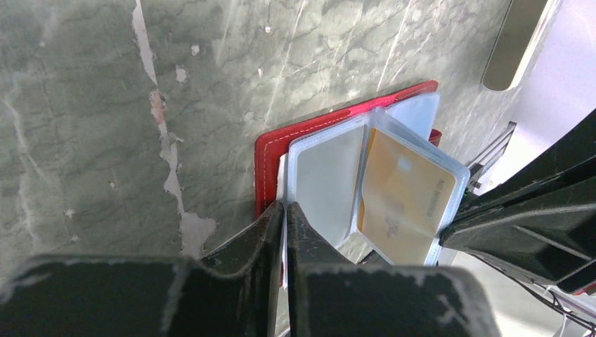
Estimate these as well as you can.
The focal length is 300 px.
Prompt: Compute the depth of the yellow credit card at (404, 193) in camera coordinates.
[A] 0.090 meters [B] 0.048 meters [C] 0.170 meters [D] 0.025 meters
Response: [C] 0.170 meters

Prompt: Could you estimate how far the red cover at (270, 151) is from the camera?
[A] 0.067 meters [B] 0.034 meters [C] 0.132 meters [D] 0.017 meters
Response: [C] 0.132 meters

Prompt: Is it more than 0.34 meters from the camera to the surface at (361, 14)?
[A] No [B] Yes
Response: [A] No

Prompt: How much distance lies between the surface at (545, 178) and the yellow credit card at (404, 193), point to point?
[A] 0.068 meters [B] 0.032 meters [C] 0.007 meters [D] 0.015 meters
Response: [A] 0.068 meters

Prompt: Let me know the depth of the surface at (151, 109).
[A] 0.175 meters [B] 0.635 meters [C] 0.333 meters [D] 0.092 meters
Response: [D] 0.092 meters

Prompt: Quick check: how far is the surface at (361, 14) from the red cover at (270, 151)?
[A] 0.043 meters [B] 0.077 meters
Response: [B] 0.077 meters

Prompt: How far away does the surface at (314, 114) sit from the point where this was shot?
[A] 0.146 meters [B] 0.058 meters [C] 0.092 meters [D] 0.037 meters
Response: [A] 0.146 meters

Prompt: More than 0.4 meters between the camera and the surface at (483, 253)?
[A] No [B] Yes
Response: [A] No

